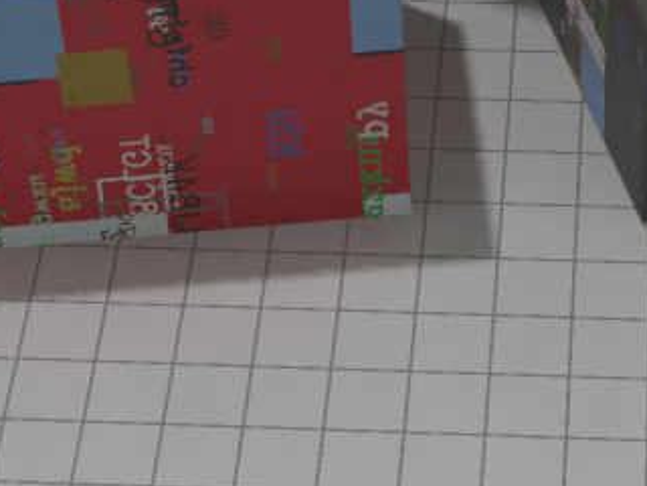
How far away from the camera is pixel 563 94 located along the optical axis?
0.57 m

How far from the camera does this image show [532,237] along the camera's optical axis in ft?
1.77

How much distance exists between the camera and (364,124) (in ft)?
1.73

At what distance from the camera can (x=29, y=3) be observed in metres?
0.50

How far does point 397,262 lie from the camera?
1.765 feet

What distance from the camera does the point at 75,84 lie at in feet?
1.69

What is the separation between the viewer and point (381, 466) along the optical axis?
19.85 inches

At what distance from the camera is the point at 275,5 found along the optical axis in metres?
0.51

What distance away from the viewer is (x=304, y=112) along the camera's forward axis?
1.722ft

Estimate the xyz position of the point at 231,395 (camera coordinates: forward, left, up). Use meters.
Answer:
(0.517, 0.016, -0.027)
